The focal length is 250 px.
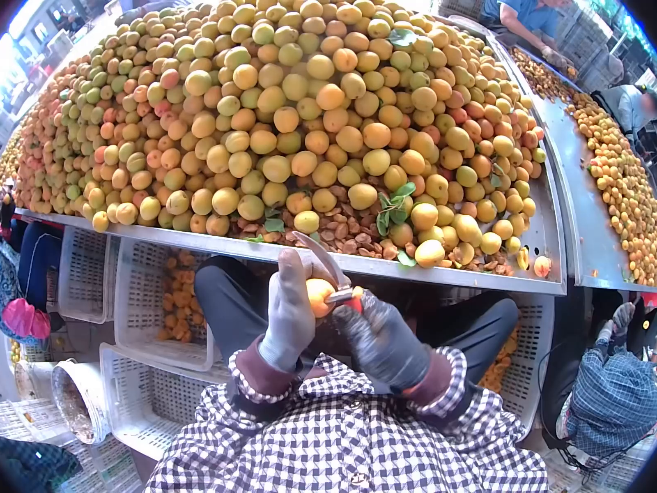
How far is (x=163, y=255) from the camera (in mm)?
802

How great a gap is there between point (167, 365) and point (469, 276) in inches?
28.20

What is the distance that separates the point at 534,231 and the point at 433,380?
50.8 centimetres

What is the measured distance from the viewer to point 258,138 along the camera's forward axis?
0.377m

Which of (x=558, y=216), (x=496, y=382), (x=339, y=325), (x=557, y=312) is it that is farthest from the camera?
(x=496, y=382)

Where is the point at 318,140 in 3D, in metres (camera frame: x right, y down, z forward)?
(-0.016, -0.177, 0.396)

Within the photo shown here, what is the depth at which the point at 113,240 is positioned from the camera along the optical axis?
613 mm

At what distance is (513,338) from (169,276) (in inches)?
50.04

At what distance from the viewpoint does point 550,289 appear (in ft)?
1.241

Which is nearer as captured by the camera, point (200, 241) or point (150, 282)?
point (200, 241)

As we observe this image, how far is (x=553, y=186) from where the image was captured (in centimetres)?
44.1

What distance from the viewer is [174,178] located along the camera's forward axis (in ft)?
1.317

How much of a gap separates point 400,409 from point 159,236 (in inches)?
19.31

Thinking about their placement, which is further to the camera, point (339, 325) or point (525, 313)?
point (525, 313)

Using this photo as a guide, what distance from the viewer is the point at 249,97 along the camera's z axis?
37.4 cm

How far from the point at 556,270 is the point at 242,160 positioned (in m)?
0.721

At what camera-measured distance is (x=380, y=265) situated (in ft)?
1.269

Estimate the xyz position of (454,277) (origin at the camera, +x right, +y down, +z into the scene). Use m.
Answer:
(0.211, 0.051, 0.383)

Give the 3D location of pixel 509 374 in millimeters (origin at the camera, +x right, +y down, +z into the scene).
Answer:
(670, 465, 656)

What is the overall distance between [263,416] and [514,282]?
1.559ft

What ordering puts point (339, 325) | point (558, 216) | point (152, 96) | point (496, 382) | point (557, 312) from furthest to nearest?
1. point (496, 382)
2. point (557, 312)
3. point (558, 216)
4. point (152, 96)
5. point (339, 325)

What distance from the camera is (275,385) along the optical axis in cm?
24.1

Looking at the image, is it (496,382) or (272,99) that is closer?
(272,99)
